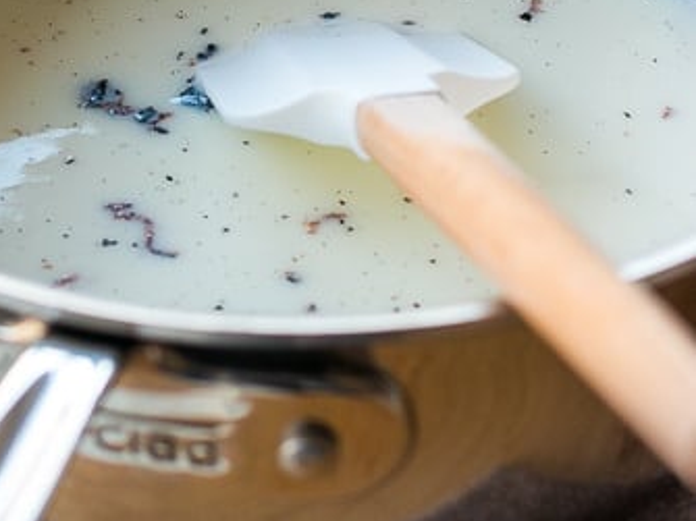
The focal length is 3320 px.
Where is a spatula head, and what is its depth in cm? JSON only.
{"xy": [345, 77], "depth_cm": 61.1}
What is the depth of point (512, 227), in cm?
51.2
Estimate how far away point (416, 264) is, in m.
0.601
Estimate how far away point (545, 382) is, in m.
0.510
